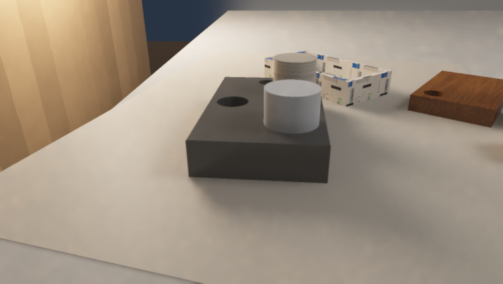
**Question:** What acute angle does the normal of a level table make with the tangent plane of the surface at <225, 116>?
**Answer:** 90°

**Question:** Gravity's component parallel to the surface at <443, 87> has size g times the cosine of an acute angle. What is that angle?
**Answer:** 90°

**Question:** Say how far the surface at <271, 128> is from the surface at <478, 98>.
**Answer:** 0.260 m

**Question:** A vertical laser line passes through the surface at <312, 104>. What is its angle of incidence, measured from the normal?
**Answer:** 90°

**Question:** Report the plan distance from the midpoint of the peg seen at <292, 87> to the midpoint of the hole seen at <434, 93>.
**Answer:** 0.210 m

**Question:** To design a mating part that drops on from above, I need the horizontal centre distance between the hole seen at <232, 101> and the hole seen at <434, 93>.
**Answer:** 0.236 m

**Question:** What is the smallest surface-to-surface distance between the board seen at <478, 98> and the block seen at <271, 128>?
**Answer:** 0.104 m

